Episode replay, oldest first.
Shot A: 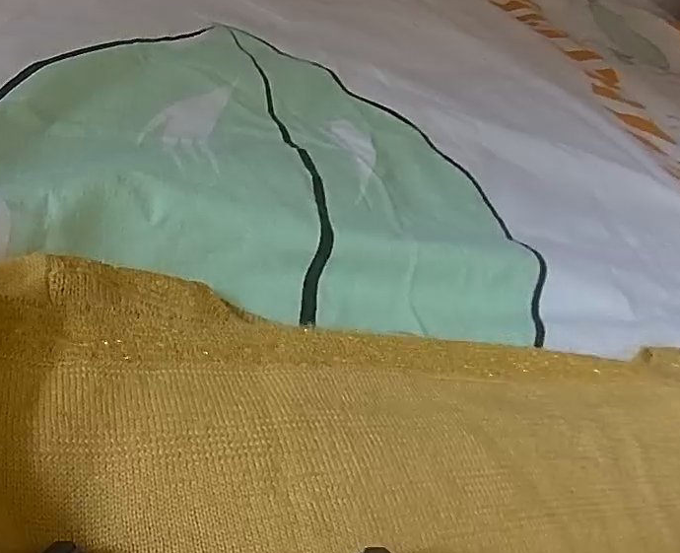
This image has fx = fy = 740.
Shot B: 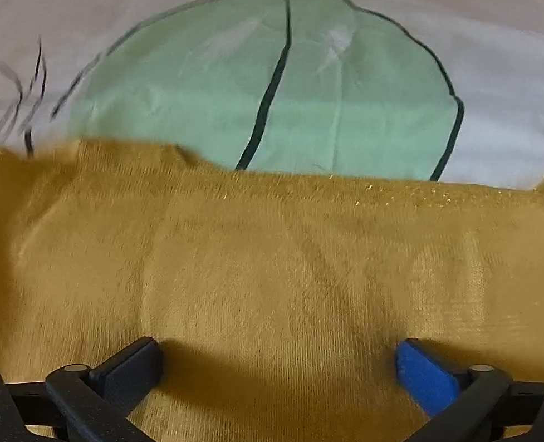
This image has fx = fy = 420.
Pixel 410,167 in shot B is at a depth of 18.6 centimeters.
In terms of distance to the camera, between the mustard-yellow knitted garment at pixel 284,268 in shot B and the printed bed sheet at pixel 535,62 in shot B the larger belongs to the printed bed sheet.
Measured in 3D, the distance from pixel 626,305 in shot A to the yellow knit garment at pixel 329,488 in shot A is 20.6 centimeters.
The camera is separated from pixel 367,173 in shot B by 18.6 centimeters.
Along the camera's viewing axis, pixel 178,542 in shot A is 13.8 centimeters out.
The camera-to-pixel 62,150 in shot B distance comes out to 18.9 centimeters.
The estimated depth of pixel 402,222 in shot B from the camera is 16.2 centimeters.
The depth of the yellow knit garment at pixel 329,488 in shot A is 16.6 centimeters.
